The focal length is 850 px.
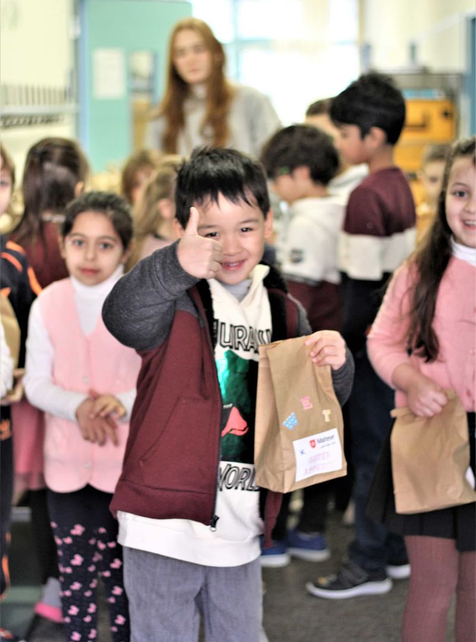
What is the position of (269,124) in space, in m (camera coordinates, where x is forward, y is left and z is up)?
(3.59, -0.13, 0.83)

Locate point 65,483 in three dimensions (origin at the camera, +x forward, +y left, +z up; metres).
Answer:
(2.11, 0.43, -0.41)

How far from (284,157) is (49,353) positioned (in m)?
1.29

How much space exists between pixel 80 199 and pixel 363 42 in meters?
9.35

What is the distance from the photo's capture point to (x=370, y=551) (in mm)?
2777

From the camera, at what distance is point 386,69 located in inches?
265

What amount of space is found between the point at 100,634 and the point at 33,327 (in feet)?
3.13

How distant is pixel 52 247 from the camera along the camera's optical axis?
8.57ft

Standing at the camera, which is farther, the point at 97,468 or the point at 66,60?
the point at 66,60

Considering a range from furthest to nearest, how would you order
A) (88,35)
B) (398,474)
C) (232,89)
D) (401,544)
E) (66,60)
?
(88,35) > (66,60) > (232,89) > (401,544) > (398,474)

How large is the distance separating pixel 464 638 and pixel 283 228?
170 cm

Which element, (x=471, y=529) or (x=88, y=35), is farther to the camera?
(x=88, y=35)

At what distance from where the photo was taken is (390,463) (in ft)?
6.56

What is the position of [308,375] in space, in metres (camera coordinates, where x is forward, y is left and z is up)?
(1.66, -0.14, -0.11)

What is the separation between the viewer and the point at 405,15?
28.5 feet

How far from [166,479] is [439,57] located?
246 inches

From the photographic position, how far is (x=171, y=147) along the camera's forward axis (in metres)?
3.60

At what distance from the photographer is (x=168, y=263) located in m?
1.49

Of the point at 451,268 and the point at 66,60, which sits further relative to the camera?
the point at 66,60

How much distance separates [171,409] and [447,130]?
5192 millimetres

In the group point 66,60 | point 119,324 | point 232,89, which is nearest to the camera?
point 119,324

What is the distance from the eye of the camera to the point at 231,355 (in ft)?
5.57

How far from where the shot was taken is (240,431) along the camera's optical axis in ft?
5.58
